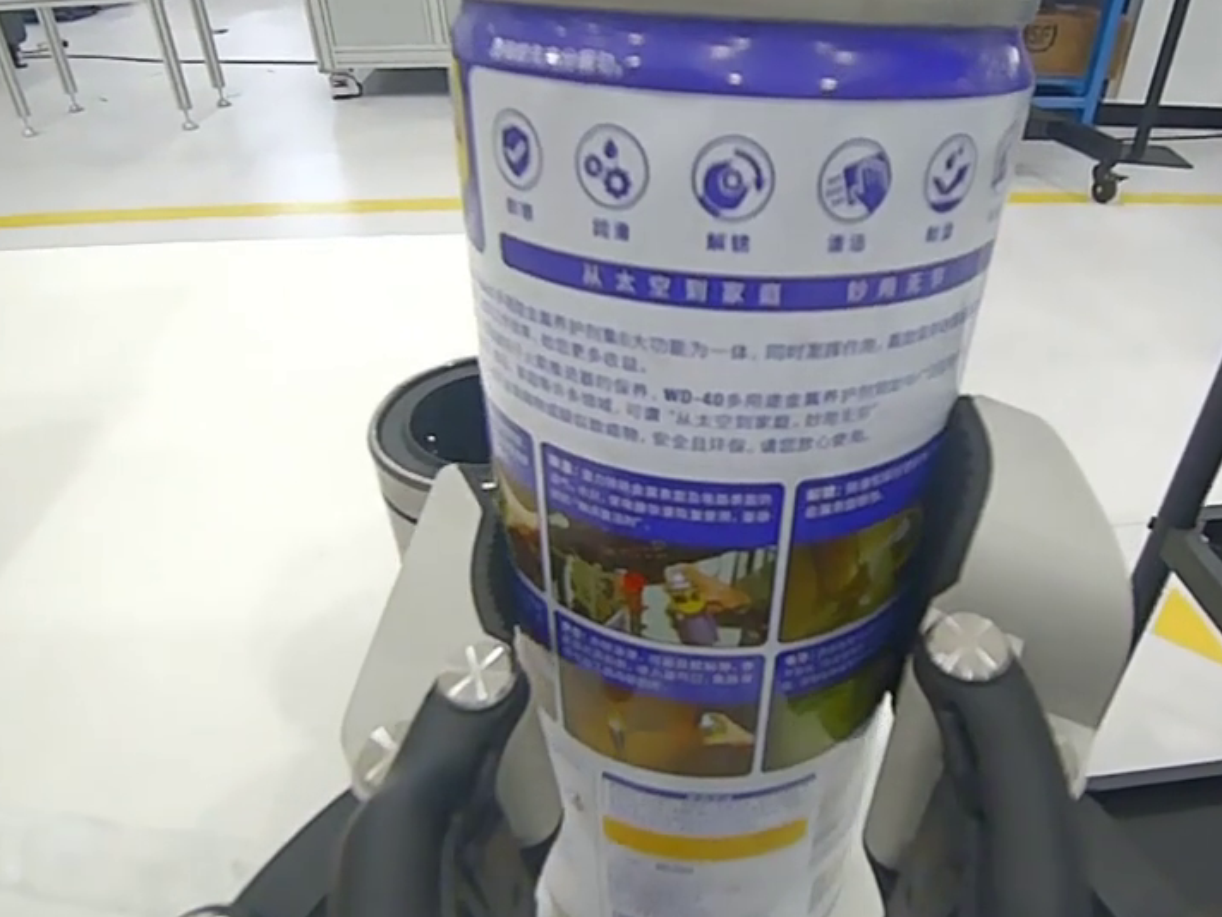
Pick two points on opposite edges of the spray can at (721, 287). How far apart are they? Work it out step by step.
Physical size ≈ 5.5 cm
Edge pixels: (472, 287), (984, 287)
Size in pixels = 984 - 472 = 512 px
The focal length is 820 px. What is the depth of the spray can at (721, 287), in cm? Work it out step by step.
Distance = focal length · physical size / size in pixels = 820 · 5.5 / 512 = 8.8 cm
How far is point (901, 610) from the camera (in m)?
0.105
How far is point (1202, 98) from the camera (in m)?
2.868
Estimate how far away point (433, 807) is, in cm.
7.4
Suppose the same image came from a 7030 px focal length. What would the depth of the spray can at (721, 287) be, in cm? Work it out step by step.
Distance = focal length · physical size / size in pixels = 7030 · 5.5 / 512 = 75.5 cm
